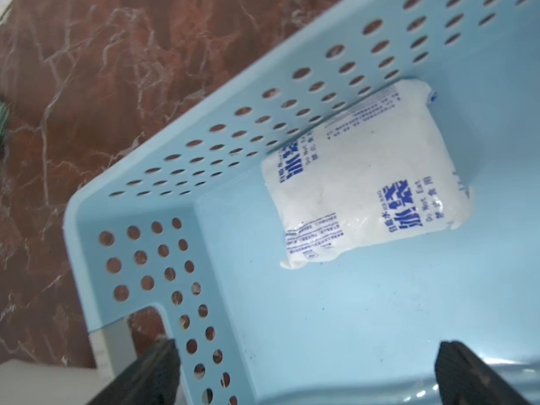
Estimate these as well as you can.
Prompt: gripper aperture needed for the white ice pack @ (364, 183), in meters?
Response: 0.066 m

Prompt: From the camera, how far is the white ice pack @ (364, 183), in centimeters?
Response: 14.7 cm

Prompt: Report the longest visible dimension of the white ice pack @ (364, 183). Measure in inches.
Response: 3.8 in

